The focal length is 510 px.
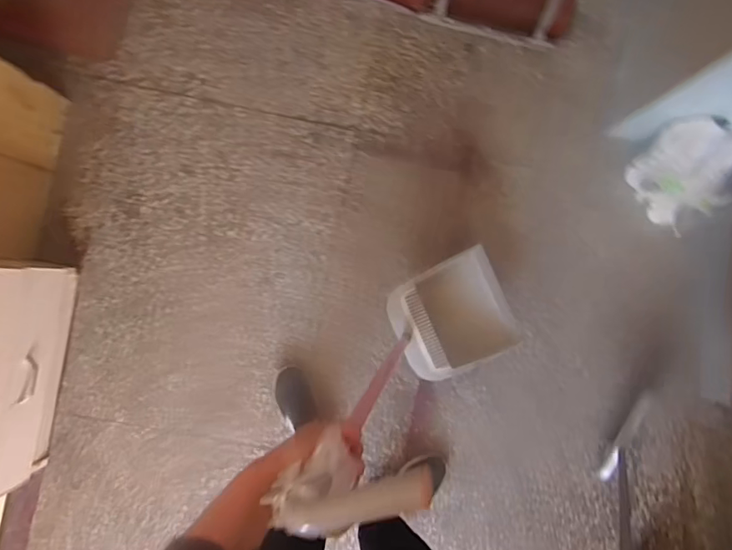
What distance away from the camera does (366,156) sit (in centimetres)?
131.5

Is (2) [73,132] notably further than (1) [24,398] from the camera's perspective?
Yes

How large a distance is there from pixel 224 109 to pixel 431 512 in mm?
1139

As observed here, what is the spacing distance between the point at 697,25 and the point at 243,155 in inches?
43.64

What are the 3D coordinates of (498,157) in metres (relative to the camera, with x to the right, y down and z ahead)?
(0.345, -0.305, 1.303)

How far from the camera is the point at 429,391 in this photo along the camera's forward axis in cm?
129.8

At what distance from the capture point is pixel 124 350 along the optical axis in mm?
1306

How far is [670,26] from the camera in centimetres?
116.2

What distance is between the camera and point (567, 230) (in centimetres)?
132.6

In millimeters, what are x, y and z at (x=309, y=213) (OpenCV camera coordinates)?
(-142, -156, 1307)

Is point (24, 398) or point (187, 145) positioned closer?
point (24, 398)

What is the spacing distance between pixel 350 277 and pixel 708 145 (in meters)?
0.89

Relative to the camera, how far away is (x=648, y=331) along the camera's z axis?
127.5 centimetres

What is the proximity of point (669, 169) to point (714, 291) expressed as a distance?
1.048 ft

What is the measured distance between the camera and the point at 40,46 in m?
1.35

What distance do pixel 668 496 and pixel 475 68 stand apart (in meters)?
1.22

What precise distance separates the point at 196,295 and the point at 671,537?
1.38m

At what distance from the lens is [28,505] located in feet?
4.26

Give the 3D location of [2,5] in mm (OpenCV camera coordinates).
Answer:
(-865, -643, 1282)

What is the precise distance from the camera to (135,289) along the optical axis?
130.8 centimetres
